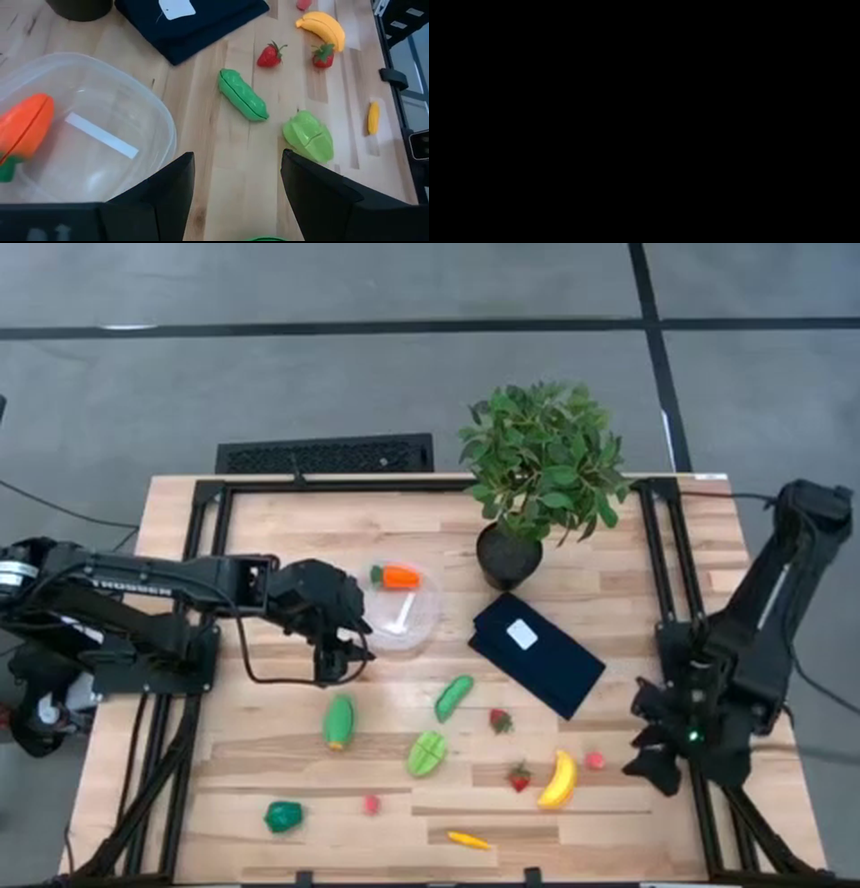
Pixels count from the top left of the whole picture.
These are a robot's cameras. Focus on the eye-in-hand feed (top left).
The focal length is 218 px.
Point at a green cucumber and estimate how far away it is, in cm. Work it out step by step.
Location: (242, 94)
Opposite edges: (219, 71), (264, 120)
Size in the image = √((264 − 219)² + (120 − 71)²) = 67 px
Actual size ≈ 9.2 cm
Depth = focal length × actual size / size in the image = 218 × 9.2 / 67 = 29.9 cm
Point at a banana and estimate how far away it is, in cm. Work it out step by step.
Location: (322, 28)
Opposite edges: (302, 14), (344, 41)
Size in the image = √((344 − 302)² + (41 − 14)²) = 50 px
Actual size ≈ 8.8 cm
Depth = focal length × actual size / size in the image = 218 × 8.8 / 50 = 38.4 cm
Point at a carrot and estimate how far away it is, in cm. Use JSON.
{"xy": [26, 125], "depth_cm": 19.9}
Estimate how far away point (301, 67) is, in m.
0.37
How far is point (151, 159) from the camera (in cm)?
25.0
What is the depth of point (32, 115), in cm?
20.6
